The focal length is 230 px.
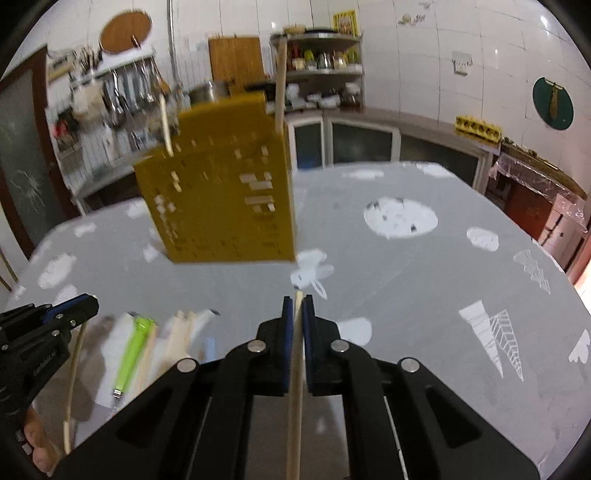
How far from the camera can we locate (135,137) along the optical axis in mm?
1048

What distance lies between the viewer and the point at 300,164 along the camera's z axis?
4.776 feet

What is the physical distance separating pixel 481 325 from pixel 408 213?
0.614 feet

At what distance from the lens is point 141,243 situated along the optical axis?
284 mm

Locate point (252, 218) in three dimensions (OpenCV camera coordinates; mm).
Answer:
(-41, -23, 212)

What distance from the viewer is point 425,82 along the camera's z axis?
1.141 m

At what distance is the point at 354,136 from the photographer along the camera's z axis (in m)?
1.300

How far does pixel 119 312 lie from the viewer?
7.45 inches

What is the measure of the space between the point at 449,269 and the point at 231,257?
241mm

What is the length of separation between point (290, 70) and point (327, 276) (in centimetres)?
190.7

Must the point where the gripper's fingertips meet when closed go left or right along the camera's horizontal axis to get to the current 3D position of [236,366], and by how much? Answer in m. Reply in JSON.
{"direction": "left", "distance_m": 0.020}

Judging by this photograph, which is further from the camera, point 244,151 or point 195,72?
point 195,72

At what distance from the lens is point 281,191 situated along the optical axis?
0.195 meters

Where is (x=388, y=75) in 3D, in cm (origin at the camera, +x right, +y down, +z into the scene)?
(72.5, -131.2, 132.2)

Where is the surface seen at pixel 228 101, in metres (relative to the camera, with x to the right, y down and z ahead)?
(-0.075, -0.157, 0.210)

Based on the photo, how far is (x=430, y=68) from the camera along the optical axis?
3.413 feet

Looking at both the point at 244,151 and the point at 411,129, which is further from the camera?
the point at 411,129

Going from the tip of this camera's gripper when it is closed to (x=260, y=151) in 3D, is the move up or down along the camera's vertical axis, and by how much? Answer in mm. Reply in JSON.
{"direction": "up", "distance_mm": 110}

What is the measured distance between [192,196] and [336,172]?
0.925 feet

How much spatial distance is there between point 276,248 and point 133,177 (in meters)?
1.029

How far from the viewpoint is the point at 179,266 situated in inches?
9.61

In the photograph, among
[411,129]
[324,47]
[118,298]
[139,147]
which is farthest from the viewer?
[324,47]

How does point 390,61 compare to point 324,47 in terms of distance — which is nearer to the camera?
point 390,61

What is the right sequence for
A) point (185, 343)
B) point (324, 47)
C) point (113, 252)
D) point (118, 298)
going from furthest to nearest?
point (324, 47) → point (113, 252) → point (118, 298) → point (185, 343)

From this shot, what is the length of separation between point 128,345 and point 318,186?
13.41 inches

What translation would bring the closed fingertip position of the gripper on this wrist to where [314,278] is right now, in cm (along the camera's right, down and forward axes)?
(1.7, -0.1, 8.9)

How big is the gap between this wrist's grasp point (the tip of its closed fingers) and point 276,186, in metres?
0.107
